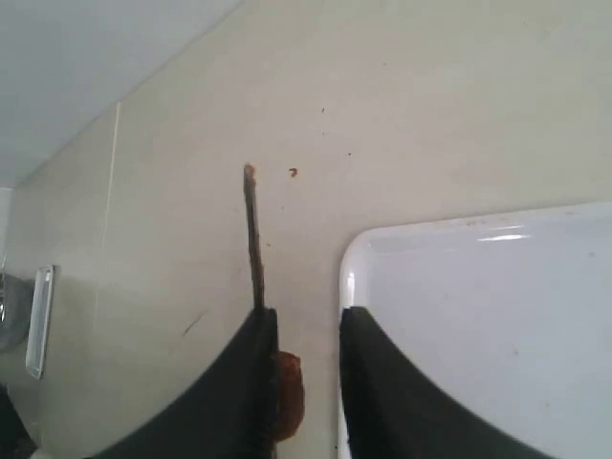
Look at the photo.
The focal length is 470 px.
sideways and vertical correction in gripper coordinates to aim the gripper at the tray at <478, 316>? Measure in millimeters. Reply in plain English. In the end effector's frame, pointing the fingers straight at the tray at <478, 316> calls for a shift of 92 millimeters right and 67 millimeters down.
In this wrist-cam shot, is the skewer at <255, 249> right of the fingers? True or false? false
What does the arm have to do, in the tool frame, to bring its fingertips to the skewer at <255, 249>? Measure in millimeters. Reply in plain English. In the gripper's frame, the offset from the fingertips to the skewer at <255, 249> is 43 millimeters left, 111 millimeters down and 294 millimeters forward.
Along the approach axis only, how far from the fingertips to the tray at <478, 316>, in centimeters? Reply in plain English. For the fingertips to be even with the tray at <478, 316>, the arm must advance 11.4 centimeters.
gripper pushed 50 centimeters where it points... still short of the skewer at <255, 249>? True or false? false
